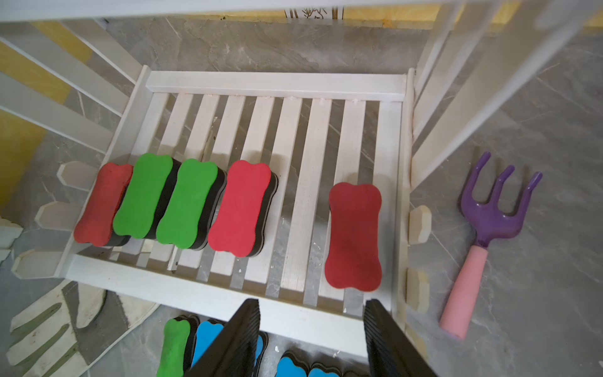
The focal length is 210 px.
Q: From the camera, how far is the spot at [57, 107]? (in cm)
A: 17.2
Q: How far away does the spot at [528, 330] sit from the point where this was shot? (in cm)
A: 24.1
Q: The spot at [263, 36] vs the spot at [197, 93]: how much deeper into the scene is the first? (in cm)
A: 18.9
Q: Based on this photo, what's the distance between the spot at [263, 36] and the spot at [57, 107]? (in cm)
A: 35.7
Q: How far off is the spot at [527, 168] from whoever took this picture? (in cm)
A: 28.6
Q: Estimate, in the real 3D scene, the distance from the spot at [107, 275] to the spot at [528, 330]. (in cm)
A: 43.5
